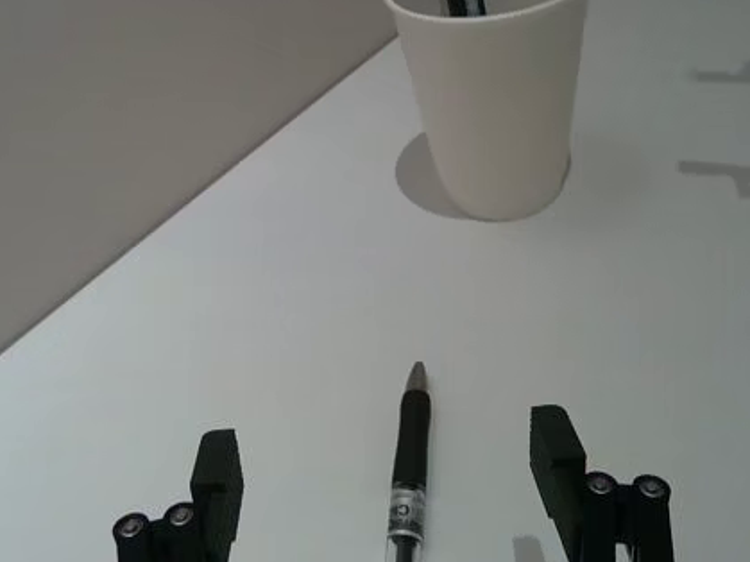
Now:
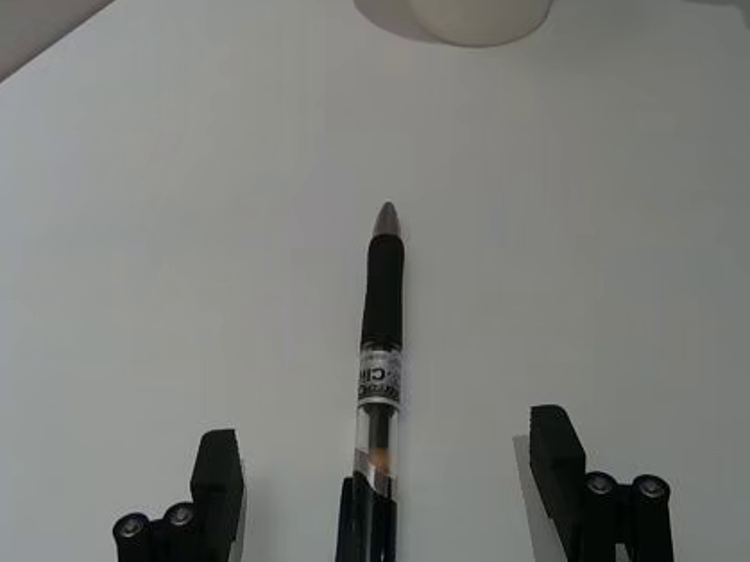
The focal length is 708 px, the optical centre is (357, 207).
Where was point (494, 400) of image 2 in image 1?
[506, 536]
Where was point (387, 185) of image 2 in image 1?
[418, 344]
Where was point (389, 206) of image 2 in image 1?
[419, 365]
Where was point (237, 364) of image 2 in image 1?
[290, 503]
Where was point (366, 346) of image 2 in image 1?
[394, 487]
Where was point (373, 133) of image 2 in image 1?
[409, 300]
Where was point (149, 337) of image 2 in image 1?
hidden
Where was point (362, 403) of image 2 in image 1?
[390, 535]
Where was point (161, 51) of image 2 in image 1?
[237, 233]
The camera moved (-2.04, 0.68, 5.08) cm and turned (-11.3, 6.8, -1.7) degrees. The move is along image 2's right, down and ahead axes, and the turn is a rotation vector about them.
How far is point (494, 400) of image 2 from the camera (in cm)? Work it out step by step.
In image 1: (506, 536)
Lens distortion: small
Corrected for the turn = (506, 536) rotated by (11.3, -6.8, 1.7) degrees = (406, 377)
Parallax in x = 406 - 494 = -88 px
Pixels from centre = 406 - 357 = 49 px
Depth = (focal length · move right - pixels from centre · move ahead) / parallax = (708 · (-2.04) - 49 · 5.08) / (-88) = (-1444.32 - 248.92) / (-88) = -1693.24 / (-88) = 19.2 cm
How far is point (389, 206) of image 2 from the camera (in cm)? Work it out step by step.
In image 1: (419, 365)
Lens distortion: small
Corrected for the turn = (419, 365) rotated by (11.3, -6.8, 1.7) degrees = (332, 223)
Parallax in x = 332 - 389 = -57 px
Pixels from centre = 332 - 357 = -25 px
Depth = (focal length · move right - pixels from centre · move ahead) / parallax = (708 · (-2.04) - (-25) · 5.08) / (-57) = (-1444.32 - (-127)) / (-57) = -1317.32 / (-57) = 23.1 cm
